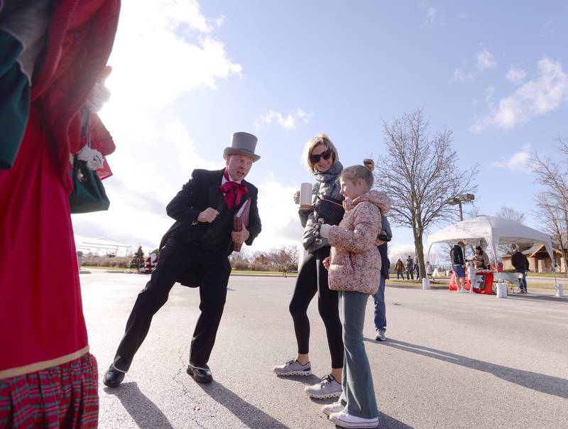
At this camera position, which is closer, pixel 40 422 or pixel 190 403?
pixel 40 422

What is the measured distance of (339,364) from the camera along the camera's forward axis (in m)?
2.68

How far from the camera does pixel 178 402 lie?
2.42 metres

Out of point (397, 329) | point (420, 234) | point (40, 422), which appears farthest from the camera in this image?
point (420, 234)

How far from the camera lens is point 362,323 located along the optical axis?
2.19m

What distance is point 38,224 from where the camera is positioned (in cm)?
110

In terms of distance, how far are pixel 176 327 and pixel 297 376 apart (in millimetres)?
2644

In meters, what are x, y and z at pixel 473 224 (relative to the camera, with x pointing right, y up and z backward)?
(8.77, -0.48, -15.99)

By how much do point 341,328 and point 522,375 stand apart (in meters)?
2.02

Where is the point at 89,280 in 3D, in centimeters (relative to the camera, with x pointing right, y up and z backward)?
(-863, -295, -1534)

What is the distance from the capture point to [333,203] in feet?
9.43

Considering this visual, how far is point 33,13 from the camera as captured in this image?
1.03 metres

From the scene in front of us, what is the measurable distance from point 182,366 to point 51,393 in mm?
2398

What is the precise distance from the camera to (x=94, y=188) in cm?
145

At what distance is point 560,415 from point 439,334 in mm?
2953

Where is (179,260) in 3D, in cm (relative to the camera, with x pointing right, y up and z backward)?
(-89, -39, -294)

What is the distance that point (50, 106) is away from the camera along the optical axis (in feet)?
3.99

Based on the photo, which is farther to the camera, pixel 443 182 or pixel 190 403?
pixel 443 182

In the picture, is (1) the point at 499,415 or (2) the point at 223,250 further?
(2) the point at 223,250

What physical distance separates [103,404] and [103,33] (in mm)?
2305

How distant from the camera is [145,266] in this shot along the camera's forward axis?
24078mm

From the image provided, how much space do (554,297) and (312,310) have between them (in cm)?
1104

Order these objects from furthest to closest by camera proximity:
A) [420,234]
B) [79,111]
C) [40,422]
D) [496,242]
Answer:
[420,234]
[496,242]
[79,111]
[40,422]
